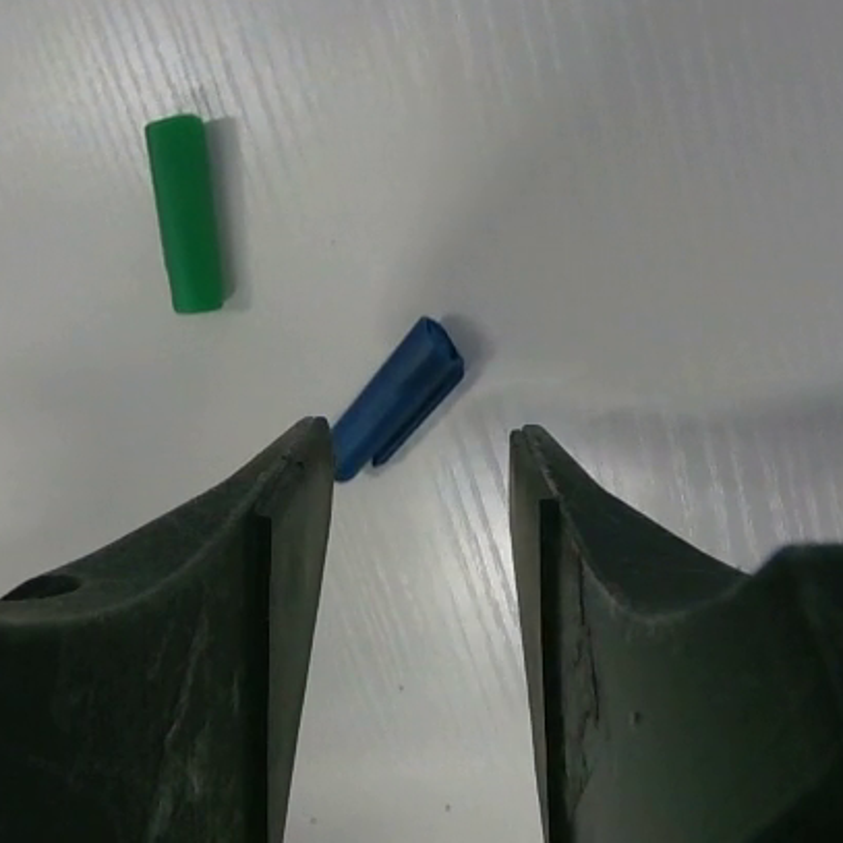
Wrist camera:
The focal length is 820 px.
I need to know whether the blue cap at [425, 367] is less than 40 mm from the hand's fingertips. yes
